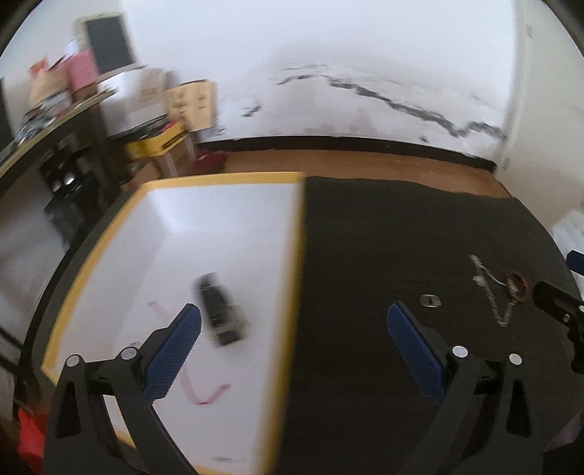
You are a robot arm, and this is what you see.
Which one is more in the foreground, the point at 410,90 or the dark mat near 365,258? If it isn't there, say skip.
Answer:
The dark mat near 365,258.
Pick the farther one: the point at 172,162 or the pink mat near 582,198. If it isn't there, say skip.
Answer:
skip
